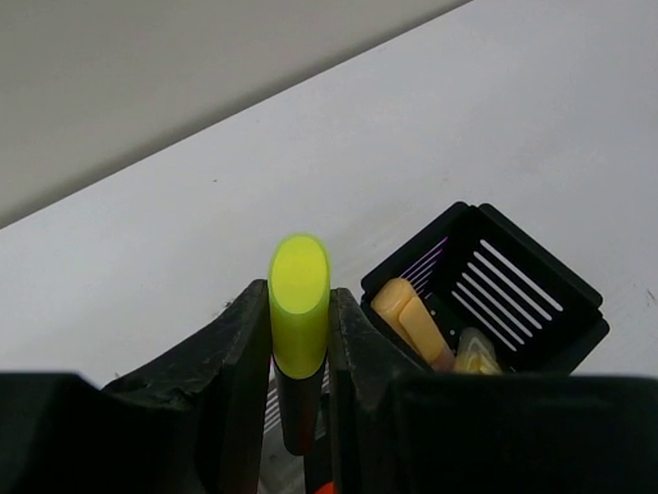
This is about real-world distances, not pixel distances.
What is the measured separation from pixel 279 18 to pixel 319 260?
0.29 m

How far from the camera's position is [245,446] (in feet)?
0.37

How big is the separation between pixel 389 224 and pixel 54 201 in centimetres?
25.0

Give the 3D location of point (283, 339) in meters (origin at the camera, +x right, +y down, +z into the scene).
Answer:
(-0.012, 0.025, 0.134)

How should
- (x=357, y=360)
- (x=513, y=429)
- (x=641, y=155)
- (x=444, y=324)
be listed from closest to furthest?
(x=513, y=429)
(x=357, y=360)
(x=444, y=324)
(x=641, y=155)

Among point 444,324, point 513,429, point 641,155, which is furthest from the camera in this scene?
point 641,155

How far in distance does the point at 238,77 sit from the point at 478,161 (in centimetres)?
19.6

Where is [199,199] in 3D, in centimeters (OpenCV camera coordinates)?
(-9.5, -3.5, 36.7)

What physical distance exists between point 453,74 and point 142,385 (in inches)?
16.51

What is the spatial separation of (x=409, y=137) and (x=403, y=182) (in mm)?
44

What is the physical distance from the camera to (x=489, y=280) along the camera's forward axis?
10.55 inches

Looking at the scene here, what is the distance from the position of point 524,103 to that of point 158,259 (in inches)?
12.49

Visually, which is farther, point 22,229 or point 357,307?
point 22,229

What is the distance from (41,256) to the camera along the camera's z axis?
0.34 m

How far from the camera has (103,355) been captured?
12.26 inches

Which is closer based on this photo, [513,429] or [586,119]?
[513,429]

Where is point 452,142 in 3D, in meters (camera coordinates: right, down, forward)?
(0.097, -0.082, 0.396)

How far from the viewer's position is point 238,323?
11.0 cm

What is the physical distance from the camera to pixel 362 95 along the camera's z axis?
0.42 metres

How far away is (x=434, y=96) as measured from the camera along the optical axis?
0.42 m

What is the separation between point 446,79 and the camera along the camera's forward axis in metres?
0.43

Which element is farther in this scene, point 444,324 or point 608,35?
point 608,35

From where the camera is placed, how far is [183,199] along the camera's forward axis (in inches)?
14.43
